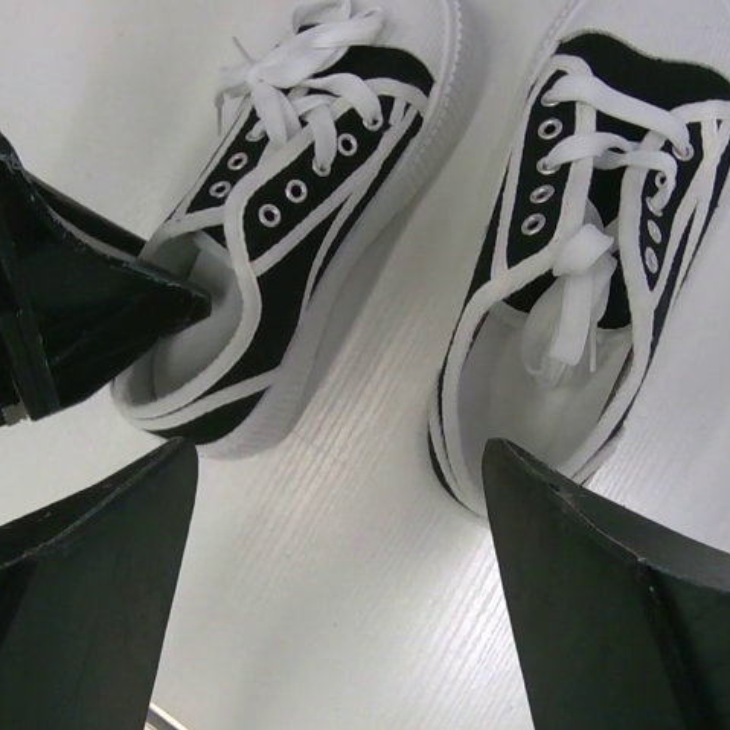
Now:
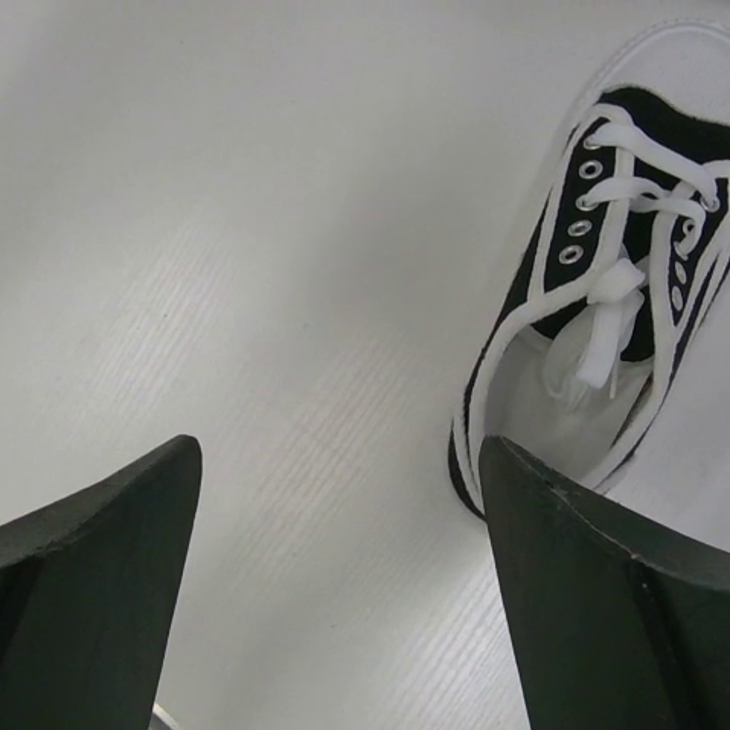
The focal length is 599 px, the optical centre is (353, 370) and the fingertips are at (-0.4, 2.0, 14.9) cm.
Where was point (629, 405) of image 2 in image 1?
[615, 374]
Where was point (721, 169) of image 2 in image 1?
[692, 113]
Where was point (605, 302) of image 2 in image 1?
[573, 273]
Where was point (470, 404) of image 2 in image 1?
[442, 393]
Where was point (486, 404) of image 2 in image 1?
[459, 392]
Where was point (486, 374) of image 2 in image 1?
[456, 360]
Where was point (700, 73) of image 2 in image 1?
[662, 10]
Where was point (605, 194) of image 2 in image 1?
[567, 154]
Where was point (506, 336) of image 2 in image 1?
[474, 317]
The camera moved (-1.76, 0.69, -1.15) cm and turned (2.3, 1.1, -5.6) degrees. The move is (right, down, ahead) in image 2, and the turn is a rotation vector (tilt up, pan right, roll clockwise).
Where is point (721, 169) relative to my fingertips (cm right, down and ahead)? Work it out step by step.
Match in image 1: (692, 113)
Lens distortion: small
With the camera's turn undone = (692, 113) rotated by (-2.3, -1.1, 5.6) degrees = (694, 176)
Shift in x = 694 - 721 = -27 px
Pixels from centre = 694 - 353 = 341 px
Depth = (focal length * move right - pixels from centre * move ahead) / shift = (599 * (-1.76) - 341 * (-1.15)) / (-27) = (-1054.24 - (-392.15)) / (-27) = -662.09 / (-27) = 24.5 cm
Right of the camera ≈ 15.3 cm
Down from the camera ≈ -8.3 cm
Offset = (right, down, depth) - fingertips = (15.3, -8.3, 24.5) - (-0.4, 2.0, 14.9) = (15.7, -10.3, 9.6) cm
Would the fingertips close on that exact spot? no
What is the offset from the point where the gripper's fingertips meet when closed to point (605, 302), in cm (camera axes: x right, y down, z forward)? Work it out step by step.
Match in image 1: (573, 273)
Lens distortion: small
With the camera's turn undone = (573, 273) rotated by (-2.3, -1.1, 5.6) degrees = (566, 319)
Shift in x = 566 - 605 = -39 px
Pixels from centre = 566 - 353 = 213 px
Depth = (focal length * move right - pixels from centre * move ahead) / shift = (599 * (-1.76) - 213 * (-1.15)) / (-39) = (-1054.24 - (-244.95)) / (-39) = -809.29 / (-39) = 20.8 cm
Right of the camera = (x - centre x) * depth / focal length = (605 - 353) * 20.8 / 599 = 8.8 cm
Down from the camera = (y - centre y) * depth / focal length = (302 - 370) * 20.8 / 599 = -2.4 cm
Offset = (right, down, depth) - fingertips = (8.8, -2.4, 20.8) - (-0.4, 2.0, 14.9) = (9.2, -4.4, 5.9) cm
Would the fingertips close on that exact spot? no
